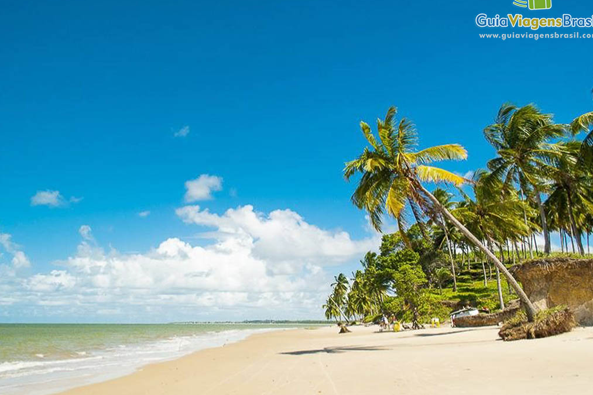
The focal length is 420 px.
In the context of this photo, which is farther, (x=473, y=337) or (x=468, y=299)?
(x=468, y=299)

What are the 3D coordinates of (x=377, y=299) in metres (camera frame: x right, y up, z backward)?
(12.89, -16.29, -67.41)

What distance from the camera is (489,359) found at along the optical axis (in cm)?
1099

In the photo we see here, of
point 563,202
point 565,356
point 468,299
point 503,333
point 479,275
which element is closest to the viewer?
point 565,356

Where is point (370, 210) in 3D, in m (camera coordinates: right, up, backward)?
(3.41, -0.63, -19.67)

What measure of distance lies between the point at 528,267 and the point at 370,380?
13.2m

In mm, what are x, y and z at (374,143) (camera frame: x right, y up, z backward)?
(3377, 2344, -18456)

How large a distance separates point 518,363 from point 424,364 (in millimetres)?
2281

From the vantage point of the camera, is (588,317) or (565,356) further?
(588,317)

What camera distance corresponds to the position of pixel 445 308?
39.1m

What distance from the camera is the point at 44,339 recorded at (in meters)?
49.0

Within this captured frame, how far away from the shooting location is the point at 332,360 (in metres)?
14.9

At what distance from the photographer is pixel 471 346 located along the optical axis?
14.7m

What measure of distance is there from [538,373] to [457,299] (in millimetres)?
37409

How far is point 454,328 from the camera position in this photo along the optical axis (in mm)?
27663

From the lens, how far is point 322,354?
18.4 meters

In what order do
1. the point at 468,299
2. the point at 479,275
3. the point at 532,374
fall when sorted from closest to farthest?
the point at 532,374 → the point at 468,299 → the point at 479,275

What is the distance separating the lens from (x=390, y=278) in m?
56.4

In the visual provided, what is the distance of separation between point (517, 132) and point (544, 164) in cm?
241

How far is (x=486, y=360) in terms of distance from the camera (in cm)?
1074

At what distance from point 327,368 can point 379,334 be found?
24.2 m

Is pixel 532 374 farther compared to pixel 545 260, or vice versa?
pixel 545 260

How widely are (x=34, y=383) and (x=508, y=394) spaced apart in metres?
14.8
